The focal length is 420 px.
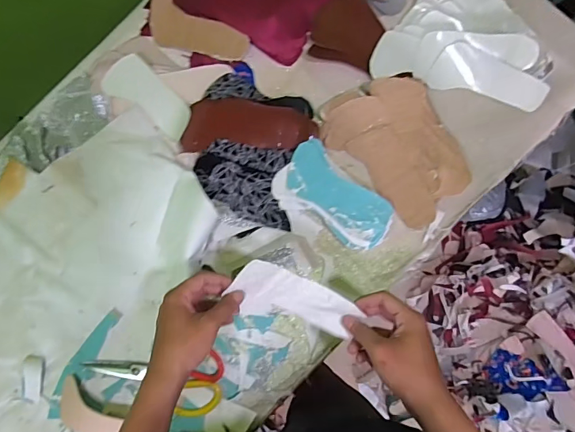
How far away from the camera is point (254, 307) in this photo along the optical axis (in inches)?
24.34

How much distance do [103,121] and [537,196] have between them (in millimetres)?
1345

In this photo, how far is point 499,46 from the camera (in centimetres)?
66.1

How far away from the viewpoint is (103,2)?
1.23m

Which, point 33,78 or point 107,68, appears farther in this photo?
point 33,78

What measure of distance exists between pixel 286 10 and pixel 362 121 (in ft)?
0.70

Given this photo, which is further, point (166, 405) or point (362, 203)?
point (362, 203)

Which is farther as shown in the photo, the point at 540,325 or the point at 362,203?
the point at 540,325

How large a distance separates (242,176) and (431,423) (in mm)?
404

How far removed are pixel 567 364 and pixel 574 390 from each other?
0.254 ft

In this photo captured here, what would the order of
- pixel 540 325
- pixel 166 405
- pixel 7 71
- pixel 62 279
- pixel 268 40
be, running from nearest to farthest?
pixel 166 405 → pixel 62 279 → pixel 268 40 → pixel 7 71 → pixel 540 325

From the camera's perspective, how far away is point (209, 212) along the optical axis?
587 mm

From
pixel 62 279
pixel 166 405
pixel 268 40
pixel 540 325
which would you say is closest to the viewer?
pixel 166 405

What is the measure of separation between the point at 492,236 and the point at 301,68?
3.355 feet

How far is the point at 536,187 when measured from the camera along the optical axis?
1.45m

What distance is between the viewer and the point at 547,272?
4.629ft

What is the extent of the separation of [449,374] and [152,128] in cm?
117.7

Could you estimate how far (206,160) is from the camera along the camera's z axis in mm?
633

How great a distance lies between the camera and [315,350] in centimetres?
61.7

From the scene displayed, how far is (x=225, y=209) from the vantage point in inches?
24.91

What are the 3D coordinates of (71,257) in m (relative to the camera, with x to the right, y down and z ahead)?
(-0.330, 0.062, 0.597)

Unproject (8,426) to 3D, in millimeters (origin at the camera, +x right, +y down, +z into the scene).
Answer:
(-423, 319, 566)

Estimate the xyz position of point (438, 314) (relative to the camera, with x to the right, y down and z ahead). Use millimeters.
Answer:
(478, 323, 1393)
